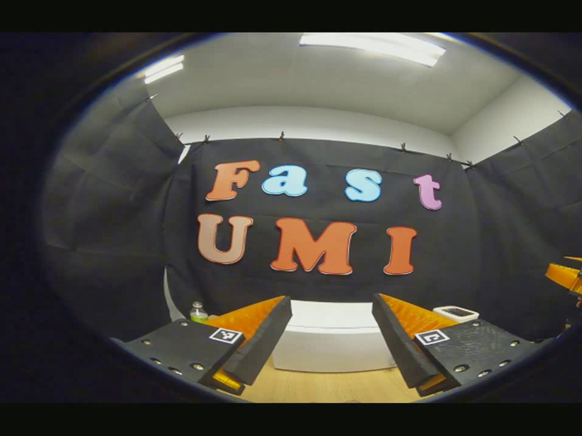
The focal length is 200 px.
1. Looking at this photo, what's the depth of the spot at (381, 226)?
The camera sees the spot at (381, 226) at a depth of 830 mm.
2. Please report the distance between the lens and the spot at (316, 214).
The depth at the spot at (316, 214) is 912 mm.
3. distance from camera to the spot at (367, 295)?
Measured from the camera, the spot at (367, 295) is 767 mm away.
